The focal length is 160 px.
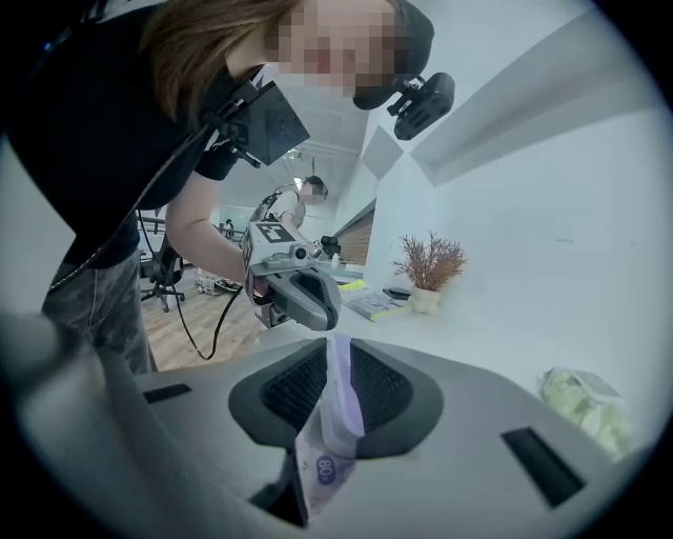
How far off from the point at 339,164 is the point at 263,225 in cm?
440.4

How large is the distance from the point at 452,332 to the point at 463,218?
450 millimetres

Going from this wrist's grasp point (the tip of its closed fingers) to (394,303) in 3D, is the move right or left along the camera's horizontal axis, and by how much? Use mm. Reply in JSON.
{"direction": "right", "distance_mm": 196}

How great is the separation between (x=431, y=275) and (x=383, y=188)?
77.4 centimetres

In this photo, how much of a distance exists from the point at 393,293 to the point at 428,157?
742 millimetres

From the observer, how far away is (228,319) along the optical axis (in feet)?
5.24

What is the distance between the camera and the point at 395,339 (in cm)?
30.5

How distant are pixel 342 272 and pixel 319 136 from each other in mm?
3370

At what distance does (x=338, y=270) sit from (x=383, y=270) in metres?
0.60

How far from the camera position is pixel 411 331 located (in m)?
0.35

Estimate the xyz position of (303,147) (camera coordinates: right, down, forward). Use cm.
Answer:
(-84.7, -285.7, 329.9)

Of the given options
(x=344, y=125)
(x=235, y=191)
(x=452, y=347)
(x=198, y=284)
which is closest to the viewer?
(x=452, y=347)

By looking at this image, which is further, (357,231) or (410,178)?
(357,231)

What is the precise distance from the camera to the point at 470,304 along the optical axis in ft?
1.46

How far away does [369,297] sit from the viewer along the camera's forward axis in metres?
0.54

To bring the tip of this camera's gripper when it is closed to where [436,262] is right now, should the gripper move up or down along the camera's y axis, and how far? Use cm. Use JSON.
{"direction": "up", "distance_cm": 6.2}

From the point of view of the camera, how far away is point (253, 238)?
0.666ft

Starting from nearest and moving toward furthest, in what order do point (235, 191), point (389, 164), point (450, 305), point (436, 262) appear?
point (436, 262) → point (450, 305) → point (389, 164) → point (235, 191)

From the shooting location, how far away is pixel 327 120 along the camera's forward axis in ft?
7.93

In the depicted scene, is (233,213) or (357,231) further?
(233,213)

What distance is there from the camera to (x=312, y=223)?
4979mm

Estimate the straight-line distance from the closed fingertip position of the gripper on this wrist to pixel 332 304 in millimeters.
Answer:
58

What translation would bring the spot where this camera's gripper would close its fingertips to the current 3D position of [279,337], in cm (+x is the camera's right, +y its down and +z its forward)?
(-9.7, 7.3, 14.9)

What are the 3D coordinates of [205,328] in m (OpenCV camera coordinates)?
(-1.358, 0.650, 1.283)

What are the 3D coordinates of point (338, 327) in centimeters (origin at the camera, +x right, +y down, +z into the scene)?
(0.0, 13.6, 33.3)

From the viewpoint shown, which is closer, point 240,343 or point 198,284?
point 240,343

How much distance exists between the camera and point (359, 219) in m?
2.45
